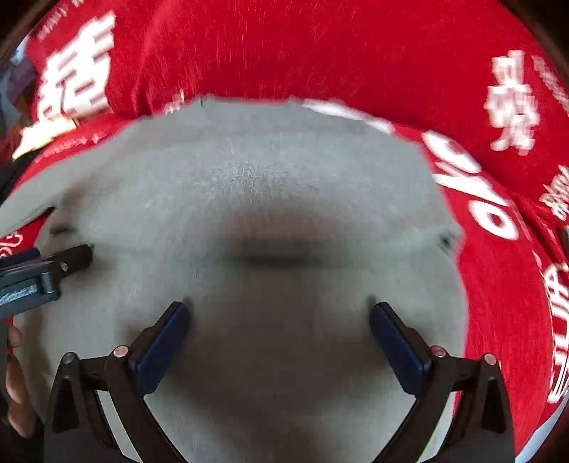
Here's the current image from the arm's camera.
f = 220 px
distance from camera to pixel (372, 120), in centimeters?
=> Maybe 23.3 centimetres.
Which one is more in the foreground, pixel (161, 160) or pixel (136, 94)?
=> Pretty sure it's pixel (161, 160).
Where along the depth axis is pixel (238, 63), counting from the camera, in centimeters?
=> Estimated at 22.8 centimetres.
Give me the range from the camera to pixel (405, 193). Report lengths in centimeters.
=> 15.1 centimetres from the camera.
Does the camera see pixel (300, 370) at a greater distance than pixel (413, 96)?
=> no
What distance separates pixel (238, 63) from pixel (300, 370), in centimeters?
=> roughly 34.9 centimetres
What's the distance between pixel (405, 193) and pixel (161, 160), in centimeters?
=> approx 21.7 centimetres
